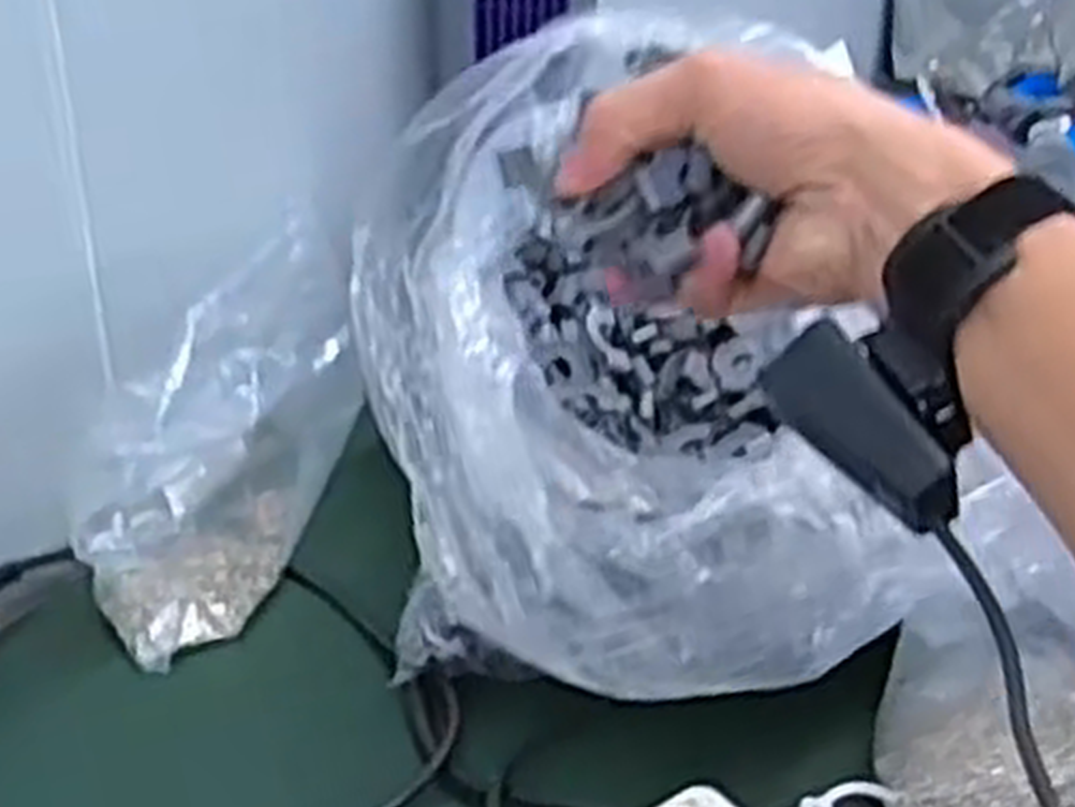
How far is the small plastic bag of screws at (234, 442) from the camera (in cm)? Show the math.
Edge pixels: (324, 227), (117, 638)
Actual size ~ 22.6 cm
Size in the image = sqrt((324 - 117)**2 + (638 - 227)**2) = 460 px
Focal length ~ 1520 px
Distance from the camera = focal length * actual size / size in the image = 1520 * 22.6 / 460 = 74.7 cm
